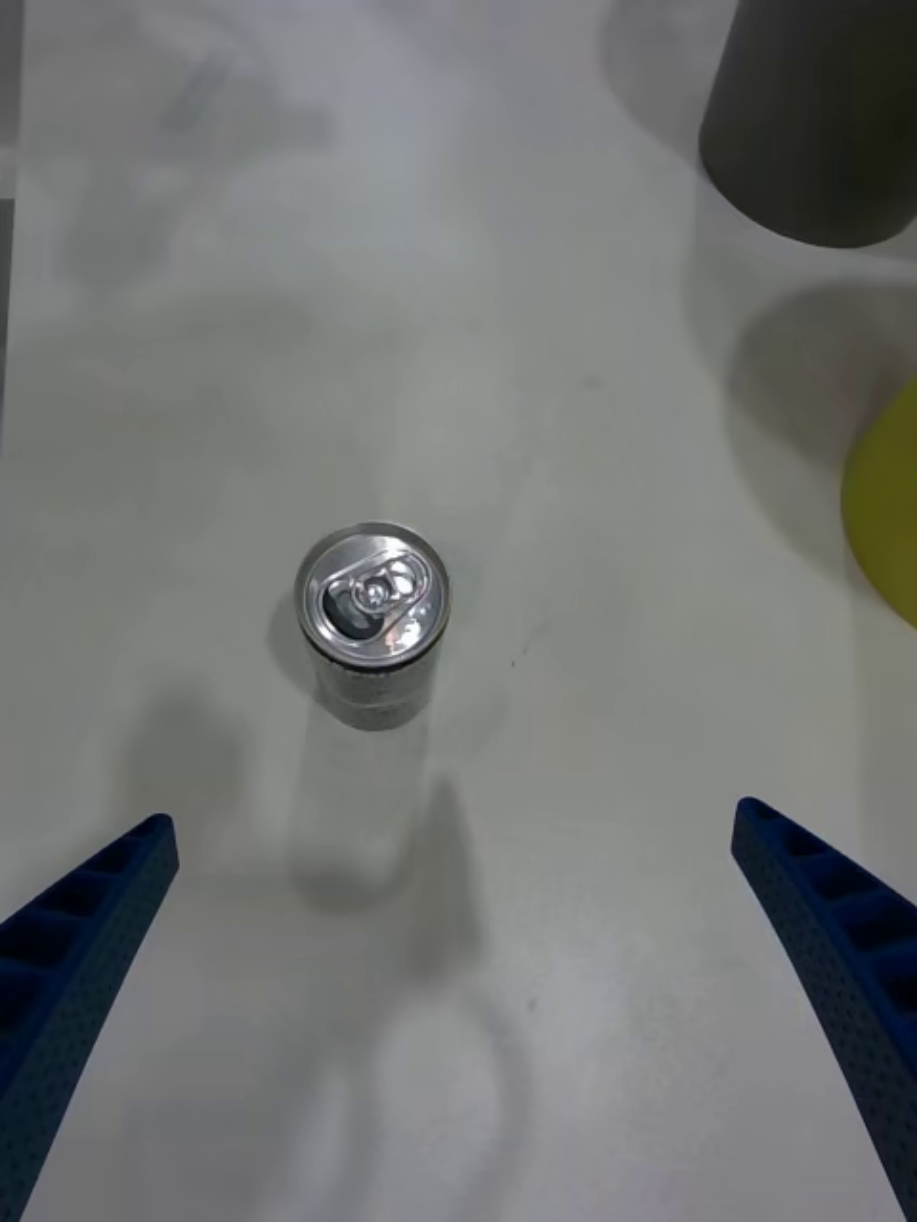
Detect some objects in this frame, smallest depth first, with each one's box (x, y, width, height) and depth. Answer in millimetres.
silver soda can: [294, 521, 157, 208]; 244 mm
dark gray cylinder: [699, 0, 218, 246]; 412 mm

